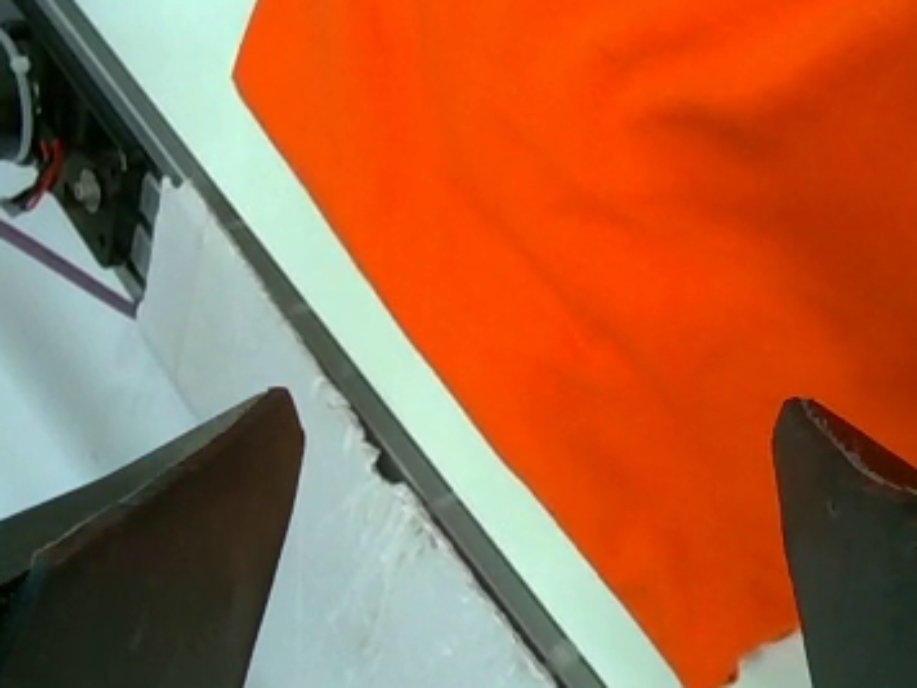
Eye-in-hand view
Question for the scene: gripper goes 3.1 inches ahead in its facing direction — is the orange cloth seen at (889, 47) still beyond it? No.
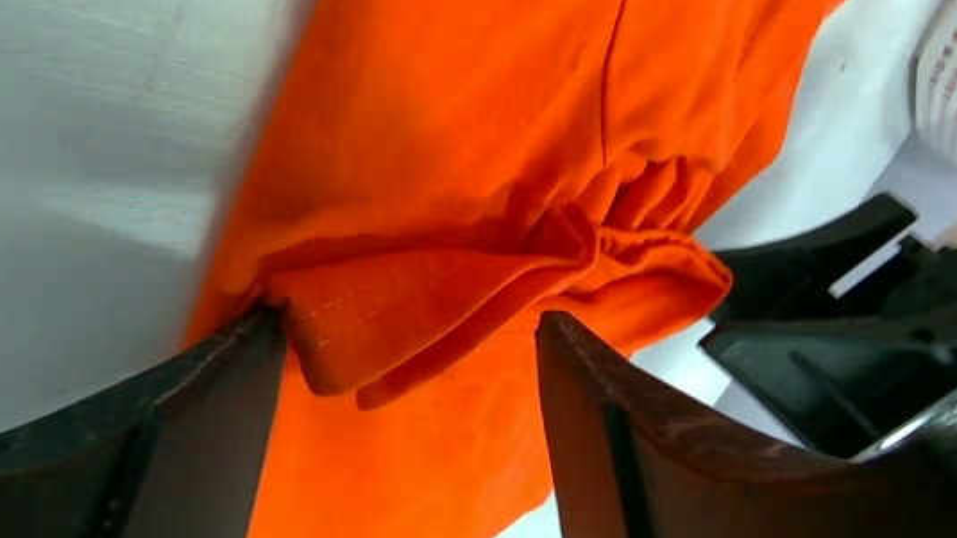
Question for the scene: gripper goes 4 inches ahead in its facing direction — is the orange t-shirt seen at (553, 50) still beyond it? No.
